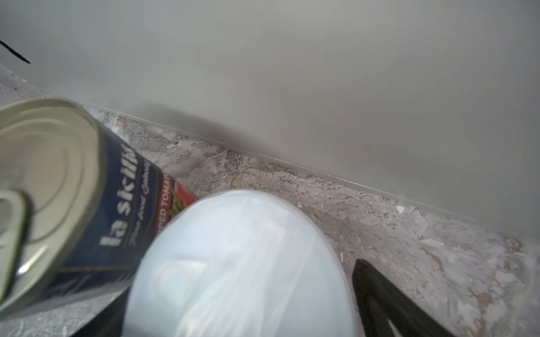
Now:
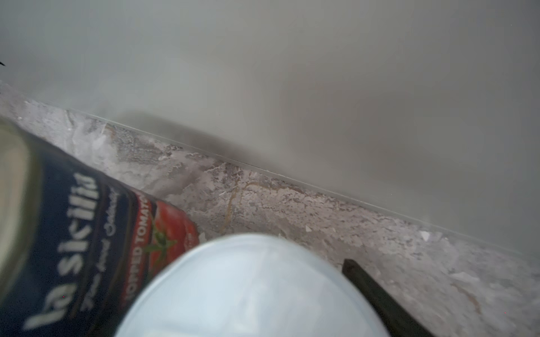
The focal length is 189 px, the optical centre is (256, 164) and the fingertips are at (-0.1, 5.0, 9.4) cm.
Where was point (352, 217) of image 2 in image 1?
[338, 195]
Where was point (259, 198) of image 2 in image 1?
[257, 180]
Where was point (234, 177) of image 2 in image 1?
[235, 162]
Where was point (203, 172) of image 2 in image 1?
[207, 158]
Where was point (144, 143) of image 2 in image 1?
[153, 133]
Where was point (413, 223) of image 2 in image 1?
[390, 199]
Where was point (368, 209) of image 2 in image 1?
[351, 188]
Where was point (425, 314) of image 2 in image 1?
[397, 272]
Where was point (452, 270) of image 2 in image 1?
[421, 236]
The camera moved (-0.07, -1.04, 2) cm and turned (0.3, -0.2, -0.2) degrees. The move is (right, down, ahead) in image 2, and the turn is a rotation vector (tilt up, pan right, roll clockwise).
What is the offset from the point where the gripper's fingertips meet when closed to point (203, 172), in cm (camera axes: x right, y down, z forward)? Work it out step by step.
Match in image 1: (207, 158)
Lens distortion: small, but non-square pixels can throw off triangulation
Estimated depth ≈ 16.0 cm
Right of the camera = (x − centre x) × depth ÷ focal length = (203 − 256) × 16.0 ÷ 189 = -4.5 cm
Down from the camera = (y − centre y) × depth ÷ focal length = (172 − 164) × 16.0 ÷ 189 = 0.7 cm
From the fingertips = (right, down, depth) − fingertips = (-4.5, 0.7, 16.0) − (-0.1, 5.0, 9.4) = (-4.4, -4.3, 6.6) cm
Is that point where the fingertips would close? no
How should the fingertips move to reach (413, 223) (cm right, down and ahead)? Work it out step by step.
Match in image 1: (390, 199)
Lens distortion: small
Corrected for the turn = (390, 199) rotated by (-0.3, 0.2, 0.2) degrees = (391, 201)
Shift in x = 391 − 413 = -22 px
Pixels from centre = 391 − 256 = 135 px
Depth = (focal length × move right − pixels from centre × move ahead) ÷ shift = (189 × (-0.07) − 135 × 2) ÷ (-22) = (-13.23 − 270) ÷ (-22) = -283.23 ÷ (-22) = 12.9 cm
Right of the camera ≈ 10.8 cm
Down from the camera ≈ 3.8 cm
From the fingertips = (right, down, depth) − fingertips = (10.8, 3.8, 12.9) − (-0.1, 5.0, 9.4) = (10.9, -1.2, 3.5) cm
Is that point where the fingertips would close? no
